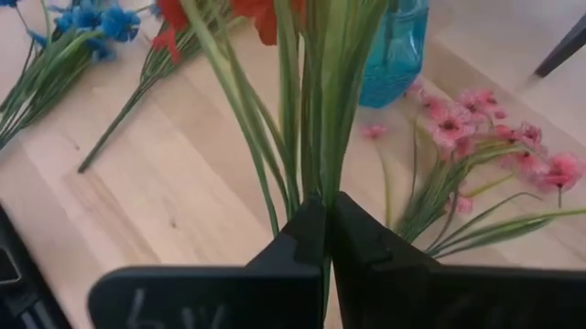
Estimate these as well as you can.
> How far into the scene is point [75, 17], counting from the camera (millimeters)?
304 mm
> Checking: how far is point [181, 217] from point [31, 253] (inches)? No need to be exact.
6 in
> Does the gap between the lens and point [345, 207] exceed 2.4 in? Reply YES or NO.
YES
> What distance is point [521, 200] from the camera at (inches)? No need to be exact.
11 in
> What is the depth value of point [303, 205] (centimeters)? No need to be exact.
10 cm
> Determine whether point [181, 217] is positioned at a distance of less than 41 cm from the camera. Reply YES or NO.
YES
